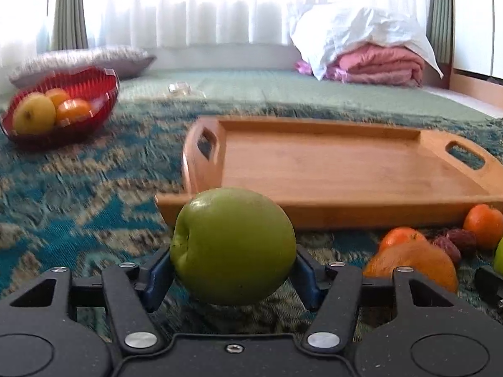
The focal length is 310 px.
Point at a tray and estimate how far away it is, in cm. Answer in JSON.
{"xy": [331, 174], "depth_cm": 30.2}
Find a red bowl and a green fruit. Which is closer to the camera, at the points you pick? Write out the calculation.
Red bowl: at (97, 86), depth: about 52.3 cm
Green fruit: at (234, 240), depth: about 11.5 cm
Depths: 11.5 < 52.3
Answer: green fruit
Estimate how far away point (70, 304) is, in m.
0.074
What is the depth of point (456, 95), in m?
1.223
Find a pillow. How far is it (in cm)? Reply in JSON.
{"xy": [127, 61], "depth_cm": 124.3}
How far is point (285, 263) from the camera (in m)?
0.119
